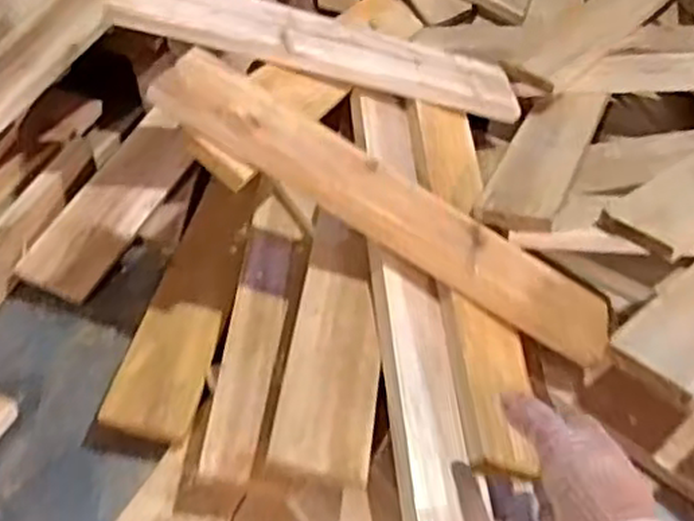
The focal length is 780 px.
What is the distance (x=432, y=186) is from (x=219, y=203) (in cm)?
25.0

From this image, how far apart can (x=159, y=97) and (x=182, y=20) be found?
0.435 ft

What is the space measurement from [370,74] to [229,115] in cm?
22.9

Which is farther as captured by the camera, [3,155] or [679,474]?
[3,155]

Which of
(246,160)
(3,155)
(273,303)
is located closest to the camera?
(246,160)

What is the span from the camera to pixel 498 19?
1260mm

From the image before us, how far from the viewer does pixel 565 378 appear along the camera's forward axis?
2.700 ft

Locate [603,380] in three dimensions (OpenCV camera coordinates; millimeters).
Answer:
(256, 118, 828)

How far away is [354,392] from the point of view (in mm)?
672

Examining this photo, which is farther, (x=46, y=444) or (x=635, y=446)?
(x=635, y=446)

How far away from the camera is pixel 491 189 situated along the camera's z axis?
86.2 centimetres

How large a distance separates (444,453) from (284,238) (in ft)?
0.934

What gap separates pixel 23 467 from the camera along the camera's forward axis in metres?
0.698

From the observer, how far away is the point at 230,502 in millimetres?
646

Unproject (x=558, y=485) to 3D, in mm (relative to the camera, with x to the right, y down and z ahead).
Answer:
(142, 151, 563)

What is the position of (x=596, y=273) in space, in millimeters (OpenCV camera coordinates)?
(259, 11, 849)

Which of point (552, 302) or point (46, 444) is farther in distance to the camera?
point (552, 302)

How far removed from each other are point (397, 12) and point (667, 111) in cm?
39.9

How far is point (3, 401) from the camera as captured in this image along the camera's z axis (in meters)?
0.700

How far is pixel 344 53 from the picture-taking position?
86.2 cm

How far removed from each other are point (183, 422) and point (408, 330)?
0.723 feet

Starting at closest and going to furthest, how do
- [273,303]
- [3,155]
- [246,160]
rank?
[246,160]
[273,303]
[3,155]

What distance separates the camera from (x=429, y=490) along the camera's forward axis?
2.094 ft
